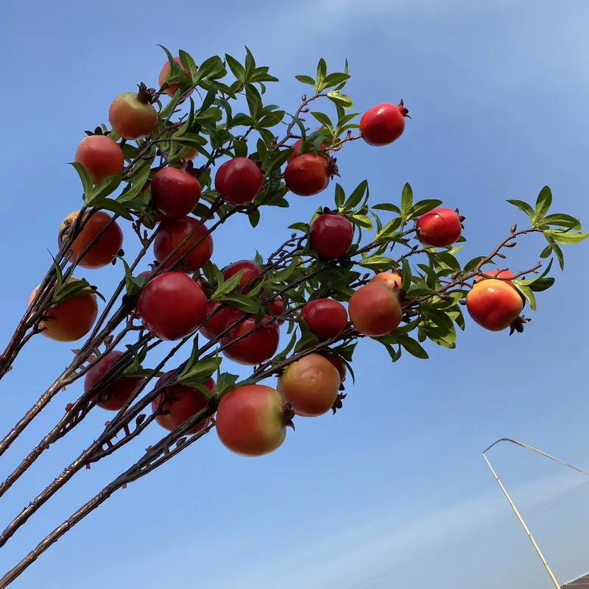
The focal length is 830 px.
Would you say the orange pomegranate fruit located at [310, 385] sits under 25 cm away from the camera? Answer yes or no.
No
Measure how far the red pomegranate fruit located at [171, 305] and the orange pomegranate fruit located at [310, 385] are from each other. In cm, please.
Approximately 12.0 cm
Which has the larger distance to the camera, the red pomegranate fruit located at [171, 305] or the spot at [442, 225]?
The spot at [442, 225]
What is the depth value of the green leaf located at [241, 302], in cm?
Approximately 61.9 cm
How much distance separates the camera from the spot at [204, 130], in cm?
Approximately 69.0 cm
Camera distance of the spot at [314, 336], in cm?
Approximately 64.8 cm
